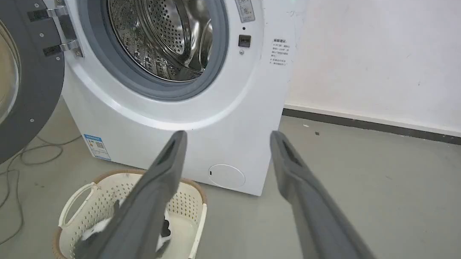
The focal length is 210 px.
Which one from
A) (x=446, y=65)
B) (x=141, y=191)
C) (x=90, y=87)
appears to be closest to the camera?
(x=141, y=191)

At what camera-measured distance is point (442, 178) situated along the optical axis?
77.9 centimetres

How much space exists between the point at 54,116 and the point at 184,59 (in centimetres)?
71.3

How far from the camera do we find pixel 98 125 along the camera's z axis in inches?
24.50

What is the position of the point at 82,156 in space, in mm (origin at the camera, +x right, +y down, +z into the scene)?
(-573, 107, 781)

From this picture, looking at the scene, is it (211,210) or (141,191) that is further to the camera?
(211,210)

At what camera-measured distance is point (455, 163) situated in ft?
2.744

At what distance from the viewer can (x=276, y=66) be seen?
1.298 feet

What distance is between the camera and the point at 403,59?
78.8 cm

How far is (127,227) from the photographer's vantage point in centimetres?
6.3

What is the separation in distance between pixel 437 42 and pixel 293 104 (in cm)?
55.3

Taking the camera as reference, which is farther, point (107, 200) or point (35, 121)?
point (107, 200)

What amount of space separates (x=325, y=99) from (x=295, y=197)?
0.968m

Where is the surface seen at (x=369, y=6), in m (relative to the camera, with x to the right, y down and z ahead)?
(0.481, -0.429, 0.712)

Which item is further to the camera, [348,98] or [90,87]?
[348,98]

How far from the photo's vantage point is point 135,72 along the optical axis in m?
0.549

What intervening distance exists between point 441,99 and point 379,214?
594 millimetres

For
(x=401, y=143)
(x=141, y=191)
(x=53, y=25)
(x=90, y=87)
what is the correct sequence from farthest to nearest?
1. (x=401, y=143)
2. (x=90, y=87)
3. (x=53, y=25)
4. (x=141, y=191)

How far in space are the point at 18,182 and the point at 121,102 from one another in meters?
0.520

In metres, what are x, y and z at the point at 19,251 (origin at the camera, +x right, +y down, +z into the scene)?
(-0.562, 0.326, 0.511)

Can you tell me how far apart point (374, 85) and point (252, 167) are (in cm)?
66.6

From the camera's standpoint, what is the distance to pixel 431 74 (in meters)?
0.800

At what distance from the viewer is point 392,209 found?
2.209 feet
